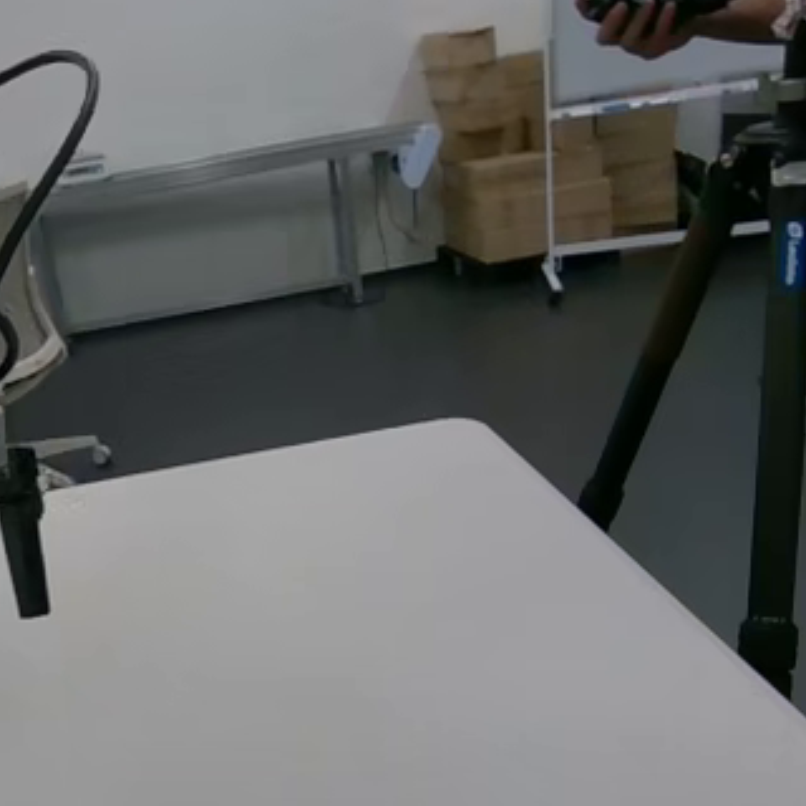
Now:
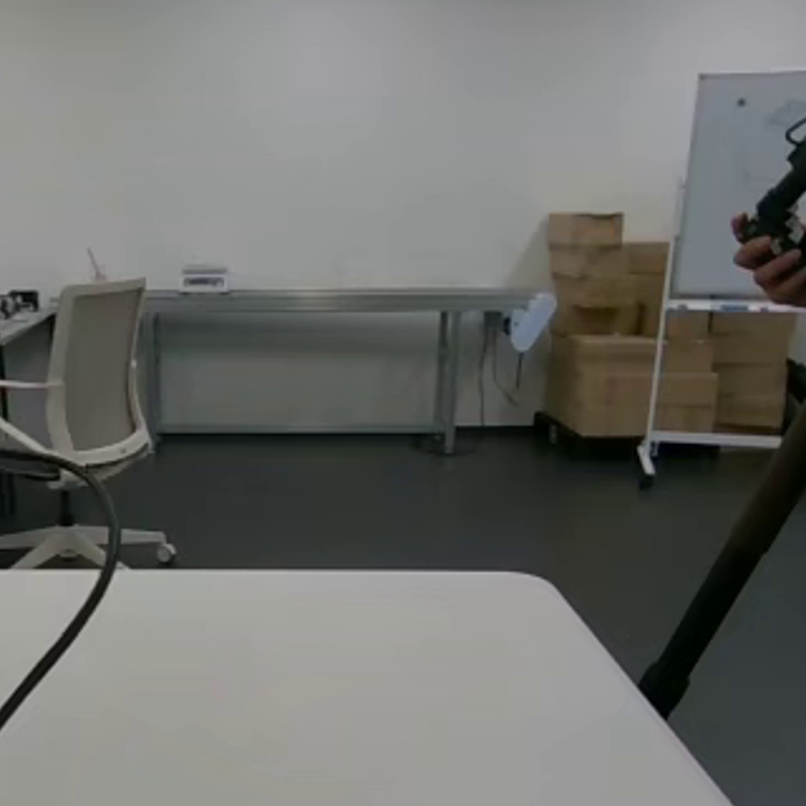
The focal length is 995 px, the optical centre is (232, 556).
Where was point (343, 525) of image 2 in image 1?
[270, 395]
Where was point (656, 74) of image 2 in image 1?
out of view
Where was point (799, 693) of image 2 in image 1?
[726, 479]
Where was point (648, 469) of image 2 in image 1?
[555, 286]
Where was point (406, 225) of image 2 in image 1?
[278, 75]
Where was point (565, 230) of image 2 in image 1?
[439, 54]
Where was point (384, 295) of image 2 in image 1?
[268, 153]
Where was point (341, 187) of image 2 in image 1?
[204, 46]
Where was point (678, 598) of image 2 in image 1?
[602, 408]
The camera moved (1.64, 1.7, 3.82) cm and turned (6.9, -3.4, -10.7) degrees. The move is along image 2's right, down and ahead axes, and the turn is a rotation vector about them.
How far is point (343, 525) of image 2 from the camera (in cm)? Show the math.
Same point in image 1: (270, 395)
Lens distortion: small
Without the rotation = (270, 395) rotated by (-6.9, 3.4, 10.7) degrees = (346, 530)
Parallax in y = 530 − 525 = 5 px, too small to triangulate
Estimated depth ≈ 395.2 cm
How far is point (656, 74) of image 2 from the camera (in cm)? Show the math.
Same point in image 1: out of view, so can't triangulate
Estimated depth ≈ 474.9 cm
